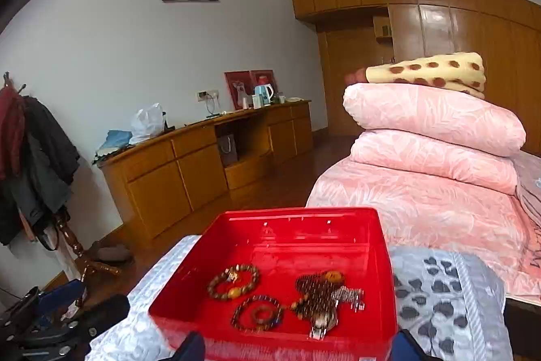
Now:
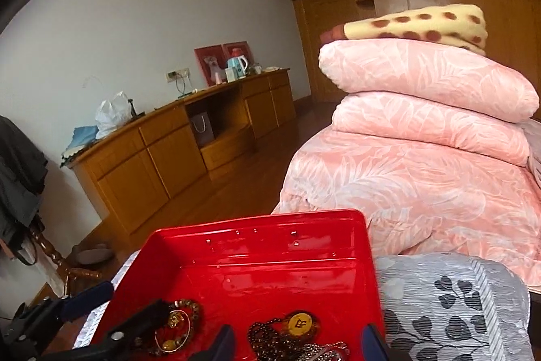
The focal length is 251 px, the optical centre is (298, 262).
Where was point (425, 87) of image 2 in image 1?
[430, 127]
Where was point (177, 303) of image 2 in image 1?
[238, 266]
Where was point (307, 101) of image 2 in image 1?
[324, 133]
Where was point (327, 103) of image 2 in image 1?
[343, 137]
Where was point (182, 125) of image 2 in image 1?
[210, 143]
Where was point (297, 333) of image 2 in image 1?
[332, 280]
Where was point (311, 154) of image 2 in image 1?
[332, 179]
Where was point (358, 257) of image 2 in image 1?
[372, 245]
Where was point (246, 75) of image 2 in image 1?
[271, 103]
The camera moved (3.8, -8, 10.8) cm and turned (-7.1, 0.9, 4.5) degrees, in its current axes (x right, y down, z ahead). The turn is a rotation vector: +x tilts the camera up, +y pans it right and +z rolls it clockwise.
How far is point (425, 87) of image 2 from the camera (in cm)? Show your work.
Same point in image 1: (430, 127)
Lens distortion: too large to triangulate
Estimated depth ~ 47.0 cm
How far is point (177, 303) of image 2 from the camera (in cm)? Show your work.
Same point in image 1: (238, 266)
Lens distortion: too large to triangulate
Estimated depth ~ 26.0 cm
